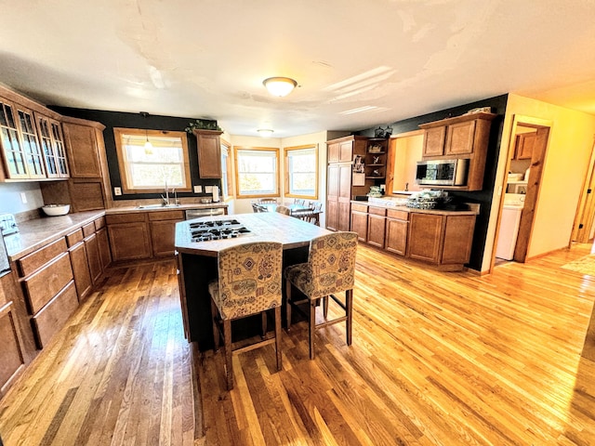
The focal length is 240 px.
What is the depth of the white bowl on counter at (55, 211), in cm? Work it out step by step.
Edges: (41, 209), (70, 209)
Physical span ≈ 36.5 cm
Apparent span = 70 - 41 = 29 px
Depth = focal length · physical span / apparent span = 240 · 36.5 / 29 = 302.1 cm
